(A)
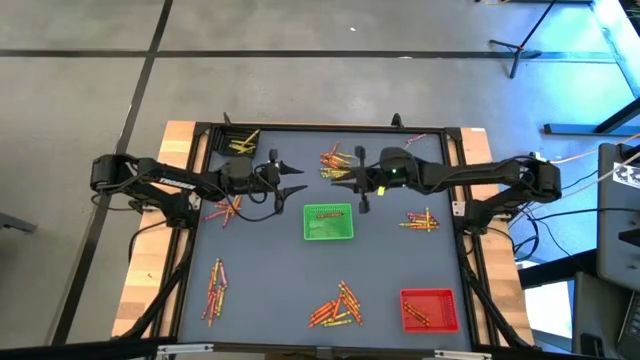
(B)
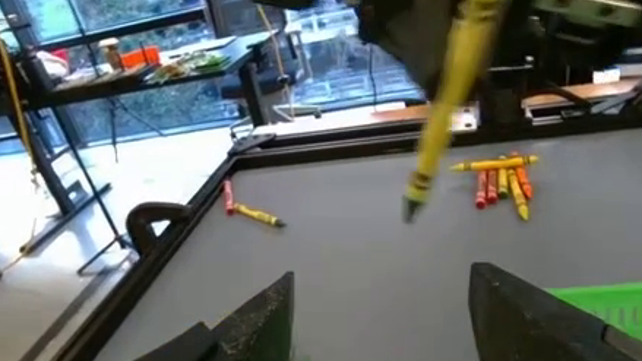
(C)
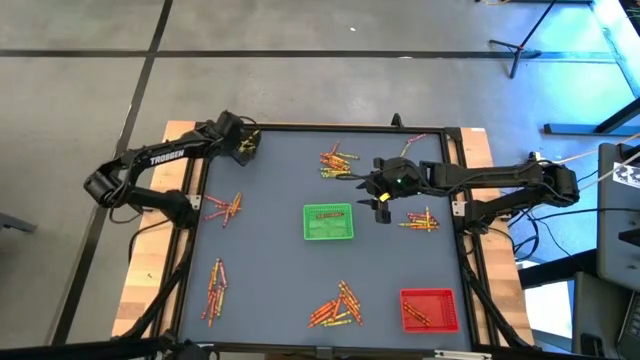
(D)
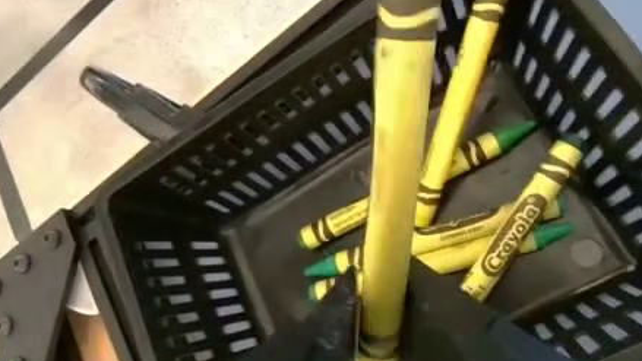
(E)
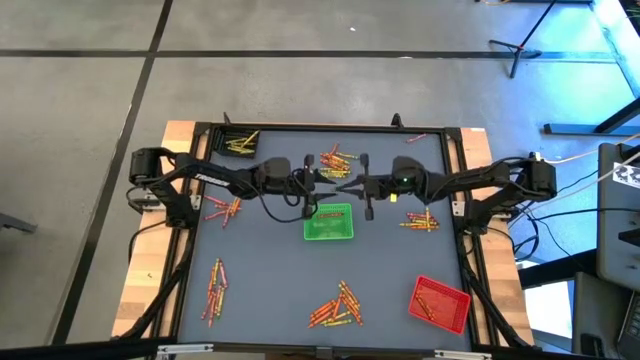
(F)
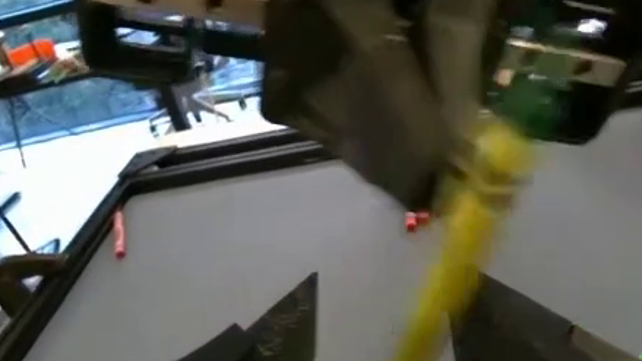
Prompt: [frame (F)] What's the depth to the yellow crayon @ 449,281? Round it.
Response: about 0.08m

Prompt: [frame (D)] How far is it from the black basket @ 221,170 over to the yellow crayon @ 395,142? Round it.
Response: about 0.10m

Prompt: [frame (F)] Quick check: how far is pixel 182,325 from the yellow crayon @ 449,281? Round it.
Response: about 0.32m

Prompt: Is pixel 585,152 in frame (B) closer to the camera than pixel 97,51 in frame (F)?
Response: no

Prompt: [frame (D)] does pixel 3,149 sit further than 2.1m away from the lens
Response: no

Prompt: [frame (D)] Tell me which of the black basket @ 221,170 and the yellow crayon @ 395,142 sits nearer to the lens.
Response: the yellow crayon

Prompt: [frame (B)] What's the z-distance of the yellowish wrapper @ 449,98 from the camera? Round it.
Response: about 0.16m

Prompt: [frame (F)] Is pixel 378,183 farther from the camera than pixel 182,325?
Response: no

